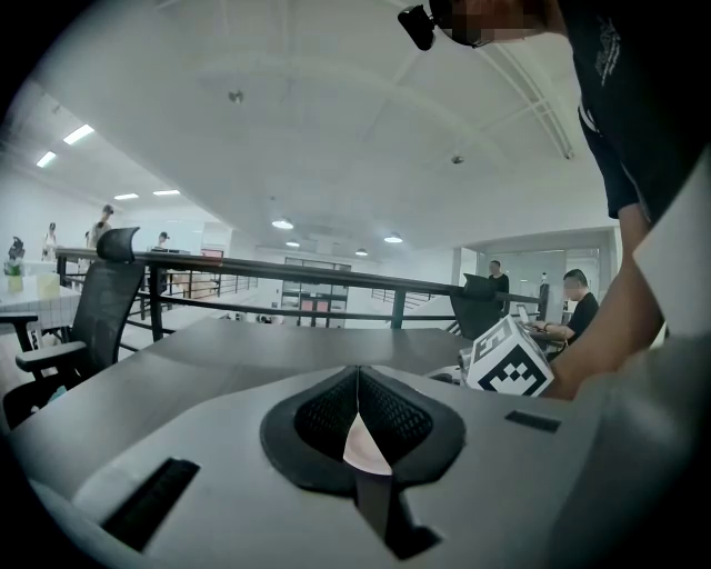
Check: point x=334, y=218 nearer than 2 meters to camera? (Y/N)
N
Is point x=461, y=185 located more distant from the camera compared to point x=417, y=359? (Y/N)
Y
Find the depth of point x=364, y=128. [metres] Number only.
2.25
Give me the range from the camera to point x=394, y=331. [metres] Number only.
0.81
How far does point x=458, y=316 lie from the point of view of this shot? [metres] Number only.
0.91
